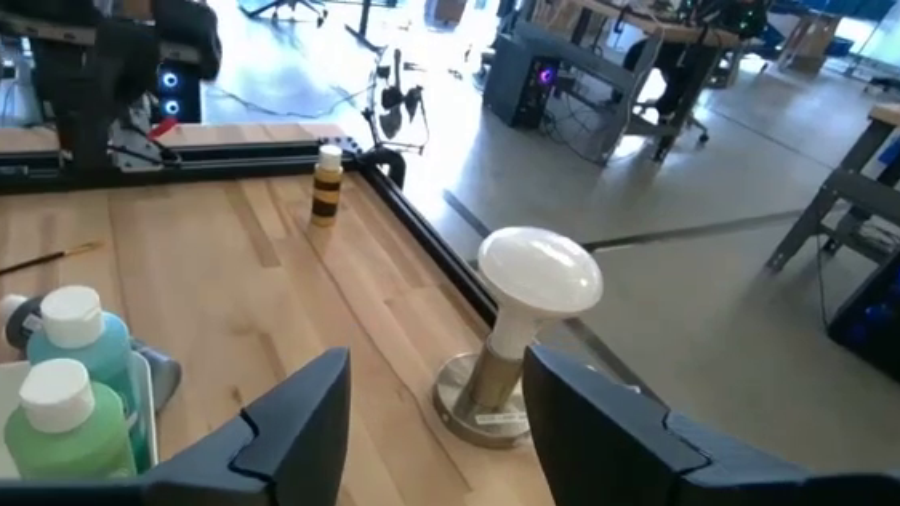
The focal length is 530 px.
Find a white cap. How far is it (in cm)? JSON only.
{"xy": [58, 401], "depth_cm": 22.7}
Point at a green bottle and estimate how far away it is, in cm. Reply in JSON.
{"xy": [66, 431], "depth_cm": 23.7}
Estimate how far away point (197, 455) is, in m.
0.063
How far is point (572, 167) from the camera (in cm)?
320.9
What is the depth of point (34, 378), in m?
0.232
